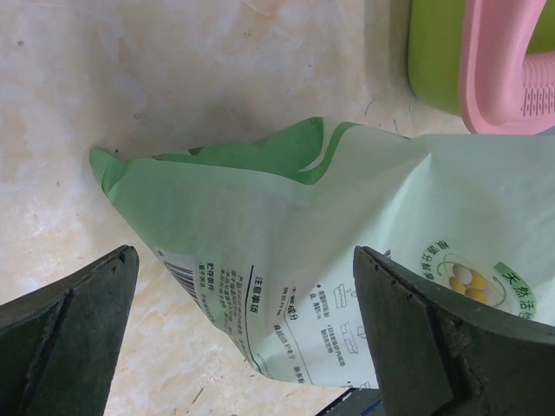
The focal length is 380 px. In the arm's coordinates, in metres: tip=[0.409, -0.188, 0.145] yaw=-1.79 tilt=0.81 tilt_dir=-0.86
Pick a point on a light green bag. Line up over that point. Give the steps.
Light green bag: pixel (479, 207)
Where the gripper would land: (156, 204)
Error right in the picture ≈ 0.103 m
Error up in the picture ≈ 0.015 m
Picture right, in the arm's axes = (cos(yaw), sin(yaw)) = (cos(-1.79), sin(-1.79)) = (-0.217, -0.976)
Picture up, in the arm's axes = (-sin(yaw), cos(yaw)) = (0.976, -0.217)
Move = error right × picture right + error up × picture up = 0.103 × (-0.217, -0.976) + 0.015 × (0.976, -0.217) = (-0.008, -0.104) m
New position = tip + move = (0.409, -0.188) + (-0.008, -0.104) = (0.401, -0.292) m
Length of the move = √((-0.008)² + (-0.104)²) = 0.104 m
Lined up to begin with (within 0.02 m)? 0.104 ≥ 0.02, so no
